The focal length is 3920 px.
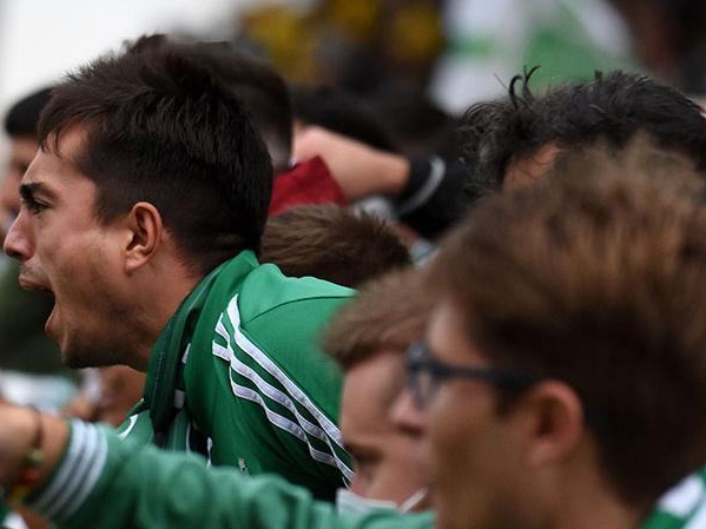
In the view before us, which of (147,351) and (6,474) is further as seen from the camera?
(147,351)

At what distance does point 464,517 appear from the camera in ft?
12.0

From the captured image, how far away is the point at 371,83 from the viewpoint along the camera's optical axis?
2561cm

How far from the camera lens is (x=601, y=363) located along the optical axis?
138 inches

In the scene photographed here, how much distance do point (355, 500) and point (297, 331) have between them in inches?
28.7

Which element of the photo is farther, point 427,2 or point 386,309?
point 427,2

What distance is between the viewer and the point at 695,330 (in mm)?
3536

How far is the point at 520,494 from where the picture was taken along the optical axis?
362cm

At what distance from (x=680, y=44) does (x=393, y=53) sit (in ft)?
14.3

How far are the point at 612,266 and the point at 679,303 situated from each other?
0.07 metres

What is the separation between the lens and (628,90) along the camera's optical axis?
5500 millimetres

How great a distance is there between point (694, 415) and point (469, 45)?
39.5 ft

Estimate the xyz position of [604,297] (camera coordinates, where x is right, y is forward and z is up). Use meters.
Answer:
(0.22, 3.50, -0.03)

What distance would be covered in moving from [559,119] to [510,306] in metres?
1.91

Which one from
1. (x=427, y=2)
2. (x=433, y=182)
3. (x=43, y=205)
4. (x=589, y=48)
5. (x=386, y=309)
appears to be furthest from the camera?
(x=427, y=2)

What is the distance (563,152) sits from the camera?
207 inches

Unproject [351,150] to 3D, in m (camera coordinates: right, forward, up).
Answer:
(0.00, 8.10, 0.24)

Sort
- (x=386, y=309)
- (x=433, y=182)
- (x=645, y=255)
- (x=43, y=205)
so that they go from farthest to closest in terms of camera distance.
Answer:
(x=433, y=182) → (x=43, y=205) → (x=386, y=309) → (x=645, y=255)

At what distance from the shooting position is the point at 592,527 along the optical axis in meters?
3.66

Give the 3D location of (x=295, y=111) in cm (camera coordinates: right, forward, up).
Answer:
(-12, 816, 32)

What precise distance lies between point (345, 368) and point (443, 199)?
12.5 feet

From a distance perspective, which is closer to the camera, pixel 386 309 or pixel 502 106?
pixel 386 309

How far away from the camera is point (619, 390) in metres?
3.52
